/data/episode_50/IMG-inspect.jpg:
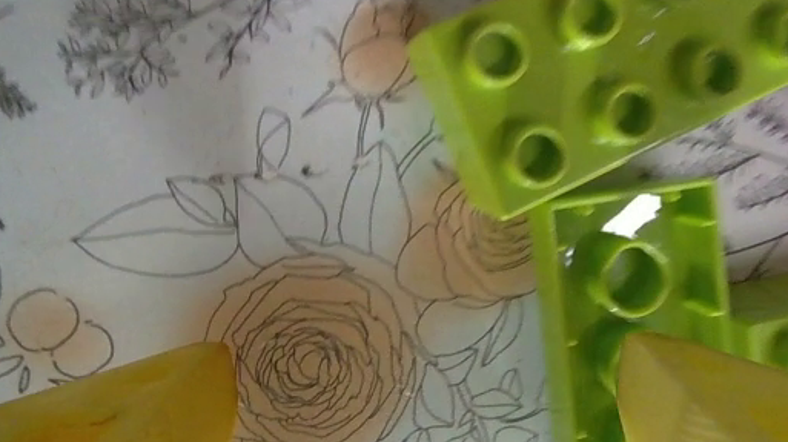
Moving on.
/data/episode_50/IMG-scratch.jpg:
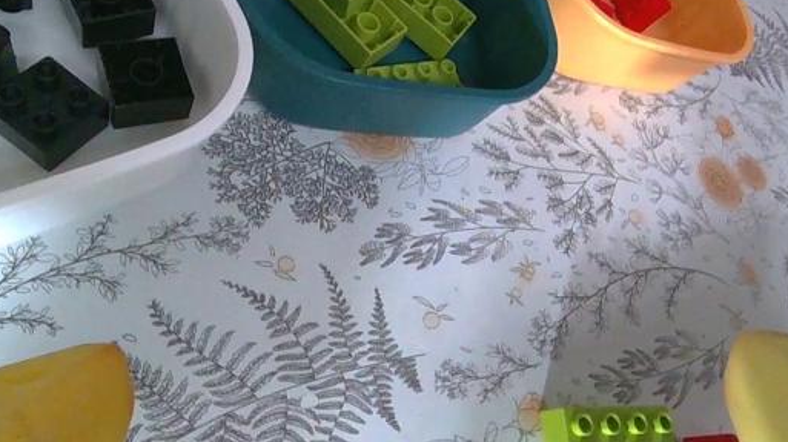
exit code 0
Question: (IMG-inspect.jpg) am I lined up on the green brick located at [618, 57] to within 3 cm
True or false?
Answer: false

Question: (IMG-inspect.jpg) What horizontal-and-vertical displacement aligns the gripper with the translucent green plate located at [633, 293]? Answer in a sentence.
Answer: The planar move that aligns the end effector with the translucent green plate located at [633, 293] is 3.7 cm to the right and 0.3 cm up.

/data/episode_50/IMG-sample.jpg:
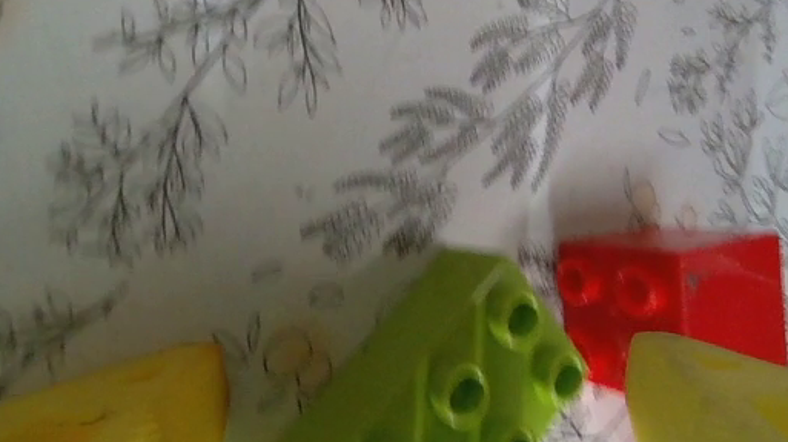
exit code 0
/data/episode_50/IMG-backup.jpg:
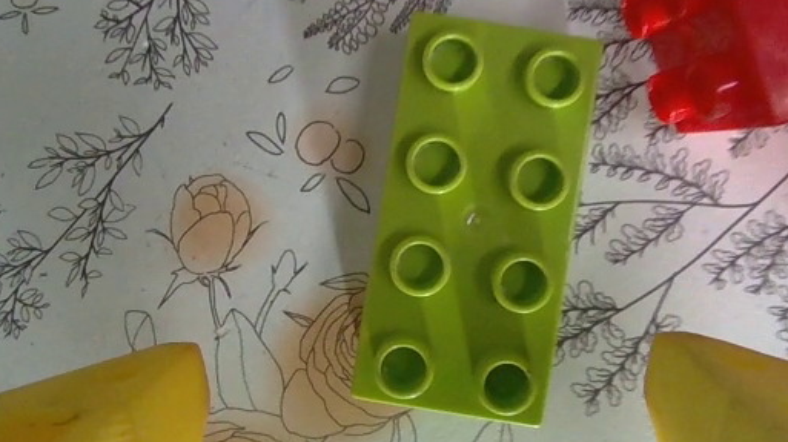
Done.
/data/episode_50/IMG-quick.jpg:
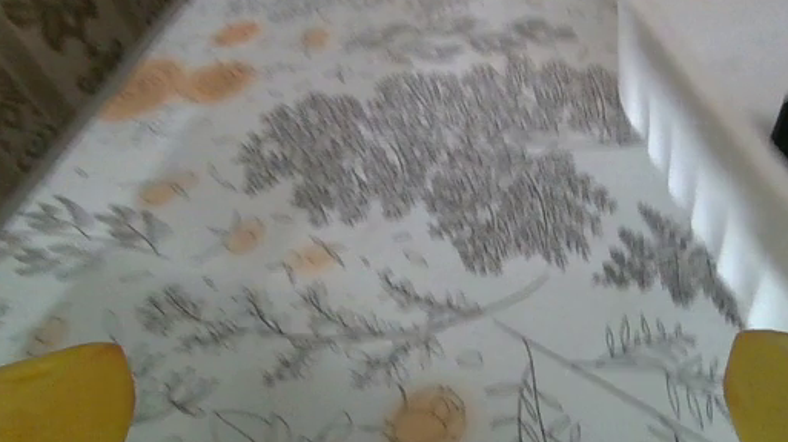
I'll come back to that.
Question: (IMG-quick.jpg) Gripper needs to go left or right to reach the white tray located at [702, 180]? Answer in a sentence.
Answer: Compared with the jaws, the white tray located at [702, 180] is off to the right.

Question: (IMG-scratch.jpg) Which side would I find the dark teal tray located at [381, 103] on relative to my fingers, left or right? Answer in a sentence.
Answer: To center on the dark teal tray located at [381, 103], the arm must translate left.

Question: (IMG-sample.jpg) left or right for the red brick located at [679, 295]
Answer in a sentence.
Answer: To line up with the red brick located at [679, 295], the gripper must shift right.

